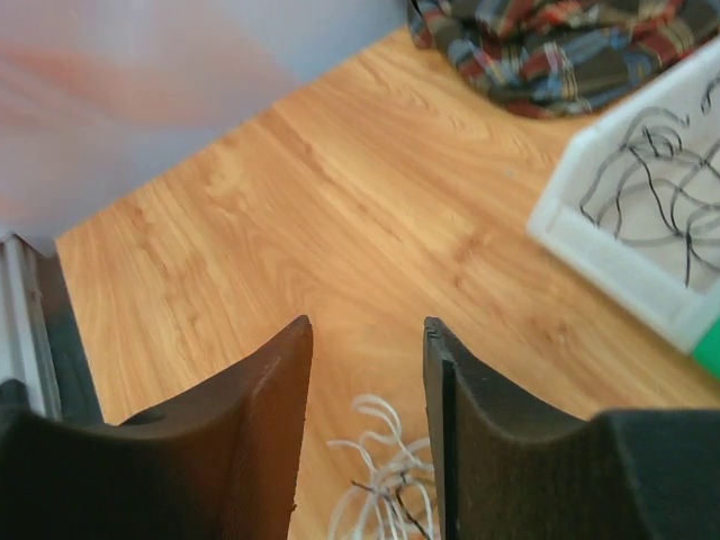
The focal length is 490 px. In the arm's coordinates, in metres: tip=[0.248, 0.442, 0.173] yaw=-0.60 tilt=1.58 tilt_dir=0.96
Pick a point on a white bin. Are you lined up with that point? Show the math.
White bin: pixel (695, 137)
Spot straight below the gripper: (442, 485)
Offset right in the image ≈ 0.195 m
Offset up in the image ≈ 0.197 m
Image right, in the arm's axes = (cos(yaw), sin(yaw)) = (cos(-0.60), sin(-0.60)) = (0.825, -0.565)
Image up, in the arm's axes = (-sin(yaw), cos(yaw)) = (0.565, 0.825)
Move = offset right × image right + offset up × image up = 0.195 × (0.825, -0.565) + 0.197 × (0.565, 0.825) = (0.272, 0.052) m
Goal = tip + move = (0.248, 0.442) + (0.272, 0.052) = (0.520, 0.494) m
Length of the move = √(0.272² + 0.052²) = 0.277 m
Lined up (within 0.02 m)? 0.277 ≥ 0.02, so no
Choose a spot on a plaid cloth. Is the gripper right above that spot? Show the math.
Plaid cloth: pixel (549, 55)
Spot straight below the gripper: (442, 485)
Offset right in the image ≈ 0.131 m
Offset up in the image ≈ 0.347 m
Image right, in the arm's axes = (cos(yaw), sin(yaw)) = (cos(-0.60), sin(-0.60)) = (0.825, -0.565)
Image up, in the arm's axes = (-sin(yaw), cos(yaw)) = (0.565, 0.825)
Move = offset right × image right + offset up × image up = 0.131 × (0.825, -0.565) + 0.347 × (0.565, 0.825) = (0.304, 0.212) m
Goal = tip + move = (0.248, 0.442) + (0.304, 0.212) = (0.552, 0.654) m
Length of the move = √(0.304² + 0.212²) = 0.371 m
Lined up (within 0.02 m)? 0.371 ≥ 0.02, so no
